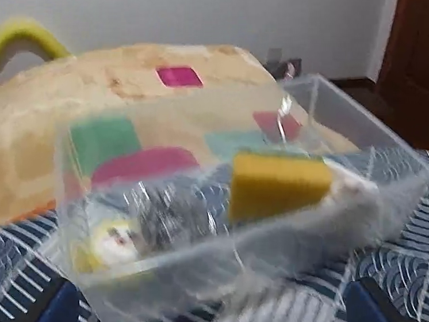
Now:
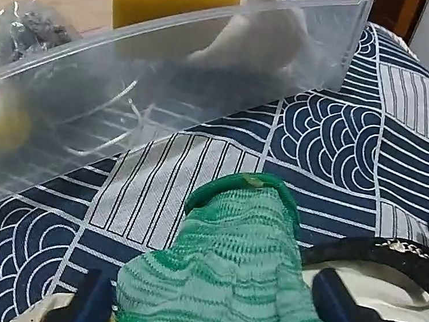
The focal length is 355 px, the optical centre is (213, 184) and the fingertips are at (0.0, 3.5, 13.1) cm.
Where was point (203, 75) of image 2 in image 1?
[296, 238]
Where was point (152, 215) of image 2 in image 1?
out of view
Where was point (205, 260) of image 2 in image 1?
out of view
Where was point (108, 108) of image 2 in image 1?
[218, 256]
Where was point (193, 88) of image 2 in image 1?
[286, 245]
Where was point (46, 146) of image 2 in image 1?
[169, 287]
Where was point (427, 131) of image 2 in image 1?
out of view
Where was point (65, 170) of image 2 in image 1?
[182, 306]
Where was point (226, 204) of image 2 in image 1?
out of view
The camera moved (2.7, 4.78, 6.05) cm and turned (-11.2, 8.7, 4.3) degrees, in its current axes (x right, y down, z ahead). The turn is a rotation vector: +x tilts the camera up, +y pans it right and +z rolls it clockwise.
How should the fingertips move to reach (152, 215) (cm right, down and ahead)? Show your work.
Same point in image 1: out of view, so can't triangulate
Depth by eye ~ 17.1 cm
Right of the camera = (x - centre x) * depth / focal length = (152 - 213) * 17.1 / 355 = -2.9 cm
Down from the camera = (y - centre y) * depth / focal length = (215 - 184) * 17.1 / 355 = 1.5 cm
From the fingertips = (right, down, depth) - fingertips = (-2.9, 1.5, 17.1) - (0.0, 3.5, 13.1) = (-2.9, -2.0, 4.0) cm
Between the fingers? no
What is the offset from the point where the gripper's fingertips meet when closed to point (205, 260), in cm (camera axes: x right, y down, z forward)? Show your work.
Same point in image 1: out of view, so can't triangulate
Depth by eye ~ 11.1 cm
Right of the camera = (x - centre x) * depth / focal length = (205 - 213) * 11.1 / 355 = -0.3 cm
Down from the camera = (y - centre y) * depth / focal length = (260 - 184) * 11.1 / 355 = 2.4 cm
From the fingertips = (right, down, depth) - fingertips = (-0.3, 2.4, 11.1) - (0.0, 3.5, 13.1) = (-0.3, -1.1, -2.0) cm
Between the fingers? maybe
